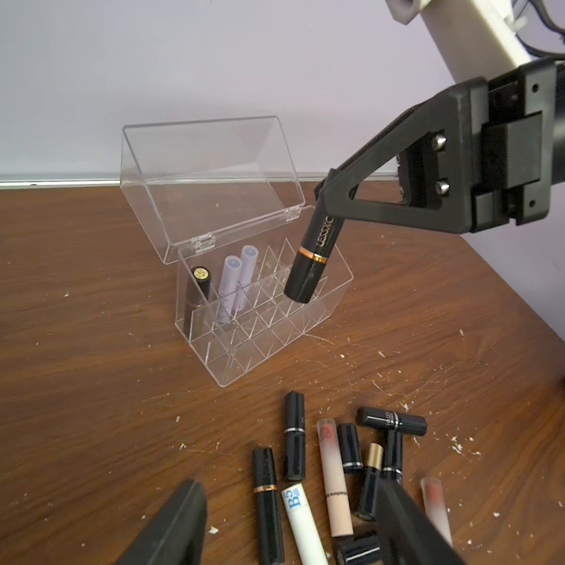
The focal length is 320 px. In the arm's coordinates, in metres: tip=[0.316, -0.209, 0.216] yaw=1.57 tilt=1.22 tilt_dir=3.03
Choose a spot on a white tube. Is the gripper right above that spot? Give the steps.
White tube: pixel (301, 519)
Spot straight below the gripper: (207, 564)
Gap right in the image ~ 0.067 m
Gap up in the image ~ 0.027 m
Image right, in the arm's axes = (cos(yaw), sin(yaw)) = (cos(1.57), sin(1.57)) = (0.001, 1.000)
Image up, in the arm's axes = (-sin(yaw), cos(yaw)) = (-1.000, 0.001)
Move = gap right * image right + gap up * image up = 0.067 * (0.001, 1.000) + 0.027 * (-1.000, 0.001) = (-0.027, 0.067) m
New position = tip + move = (0.316, -0.209) + (-0.027, 0.067) = (0.289, -0.142) m
Distance to move = sqrt((-0.027)**2 + 0.067**2) = 0.072 m
Lined up (within 0.02 m)? 0.072 >= 0.02, so no
